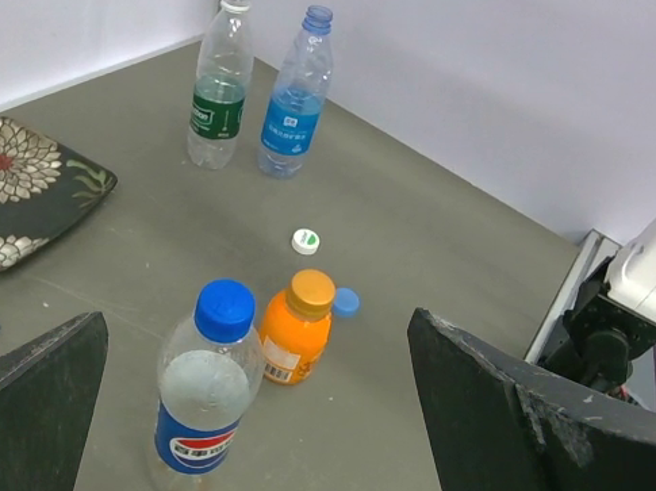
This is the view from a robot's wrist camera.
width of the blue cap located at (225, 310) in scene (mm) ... 30
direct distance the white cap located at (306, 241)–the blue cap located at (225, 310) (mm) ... 381
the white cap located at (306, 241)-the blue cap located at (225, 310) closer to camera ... blue cap
